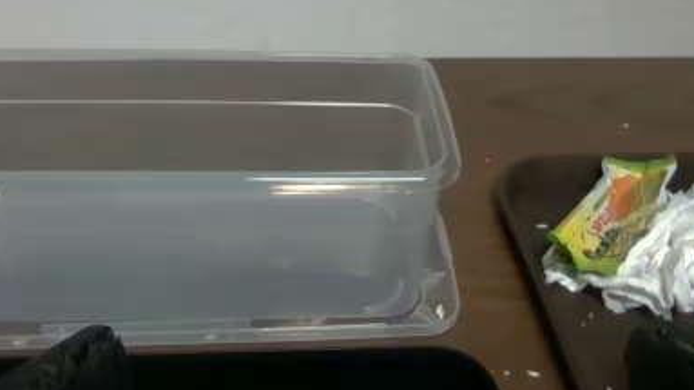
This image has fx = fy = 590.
Question: Looking at this frame, should the TCP go left to align with the tissue near column 678, row 260?
Answer: Nope

Question: Along the tool's pointing axis, how far past the tip is the tissue near column 678, row 260 in cm? Just the number.
Answer: 19.2

